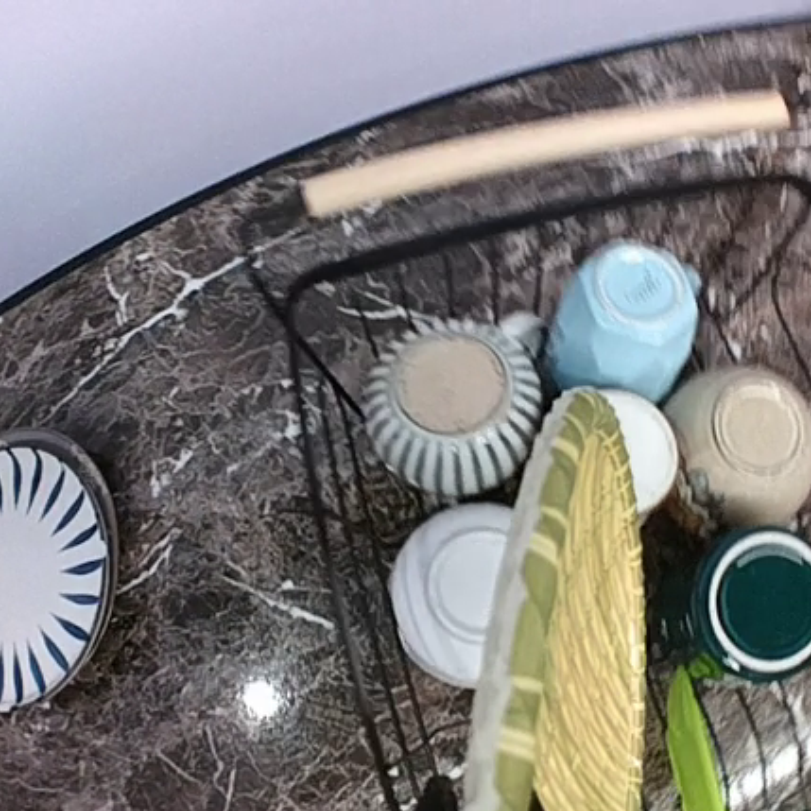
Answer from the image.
After a pan to centre the beige bowl at 741,424 that goes twice as far as needed, on which side of centre does the beige bowl at 741,424 end up, left or right?
left
If the camera turned toward the beige bowl at 741,424 and badly overshot, from which edge of the view would the beige bowl at 741,424 leave, left or right?
left
